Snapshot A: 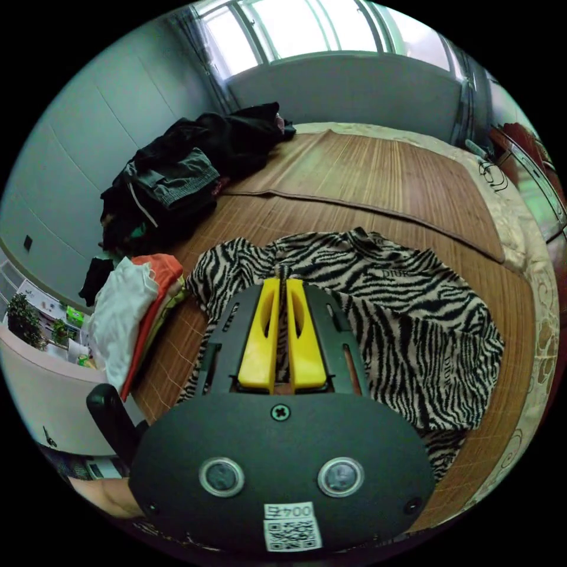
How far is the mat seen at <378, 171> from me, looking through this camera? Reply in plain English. The mat seen at <378, 171> lies at roughly 41.6 centimetres from the camera.
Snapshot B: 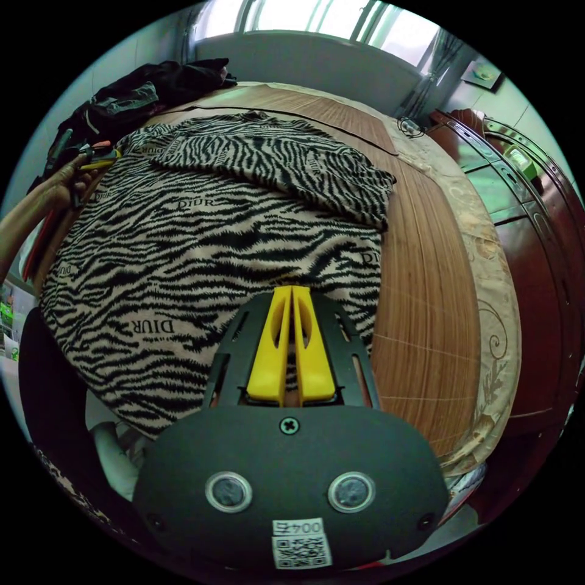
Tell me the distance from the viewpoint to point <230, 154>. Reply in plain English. Point <230, 154> has a depth from the camera of 23.1 centimetres.
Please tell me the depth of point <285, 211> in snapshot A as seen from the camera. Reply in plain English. From where the picture was taken, point <285, 211> in snapshot A is about 42.1 centimetres away.
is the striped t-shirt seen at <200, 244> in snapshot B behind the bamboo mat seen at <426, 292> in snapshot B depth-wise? no
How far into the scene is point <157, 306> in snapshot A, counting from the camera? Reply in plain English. Point <157, 306> in snapshot A lies at roughly 32.9 centimetres from the camera.
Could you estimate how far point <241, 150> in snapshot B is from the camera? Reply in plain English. The image puts point <241, 150> in snapshot B at a depth of 23.9 centimetres.
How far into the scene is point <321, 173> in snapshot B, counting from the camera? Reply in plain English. The distance between the lens and point <321, 173> in snapshot B is 24.8 centimetres.
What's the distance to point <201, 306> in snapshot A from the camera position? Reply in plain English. The image puts point <201, 306> in snapshot A at a depth of 34.6 centimetres.
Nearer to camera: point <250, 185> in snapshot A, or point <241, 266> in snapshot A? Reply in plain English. Measured from the camera, the closer of point <250, 185> in snapshot A and point <241, 266> in snapshot A is point <241, 266> in snapshot A.
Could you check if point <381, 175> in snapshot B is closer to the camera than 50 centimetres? yes
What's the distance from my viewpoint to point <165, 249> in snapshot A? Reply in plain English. The distance between the lens and point <165, 249> in snapshot A is 51.8 centimetres.
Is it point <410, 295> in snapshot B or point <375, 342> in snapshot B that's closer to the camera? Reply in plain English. Checking point <410, 295> in snapshot B against point <375, 342> in snapshot B, the one with less depth is point <375, 342> in snapshot B.
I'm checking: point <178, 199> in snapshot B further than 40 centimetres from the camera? no
